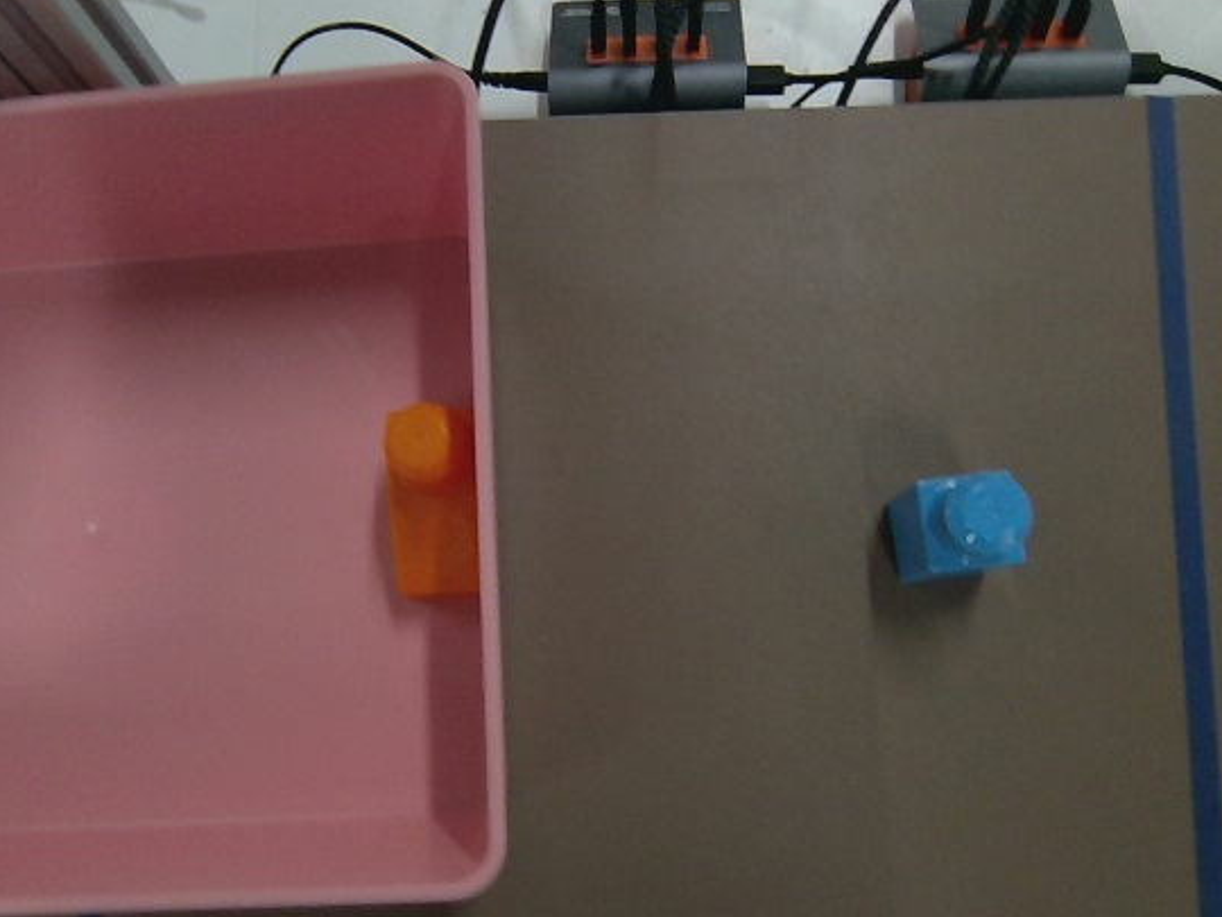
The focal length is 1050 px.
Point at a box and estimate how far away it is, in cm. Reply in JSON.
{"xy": [150, 537], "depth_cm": 39.9}
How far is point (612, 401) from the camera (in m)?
0.40
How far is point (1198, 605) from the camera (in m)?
0.37
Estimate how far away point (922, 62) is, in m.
0.48
